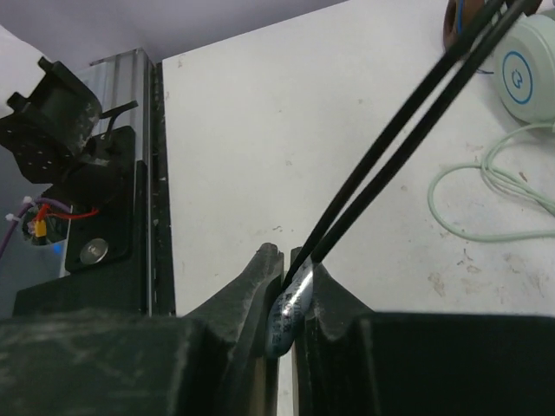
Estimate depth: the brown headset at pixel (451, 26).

17.5in

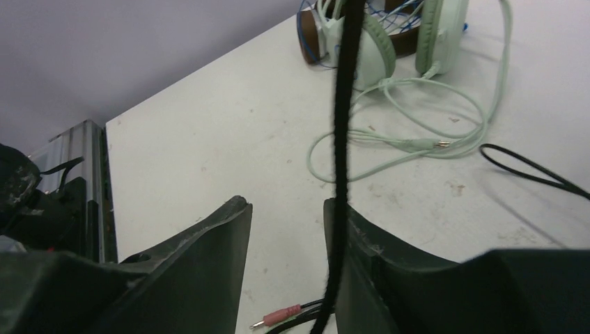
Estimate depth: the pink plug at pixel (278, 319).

10.4in

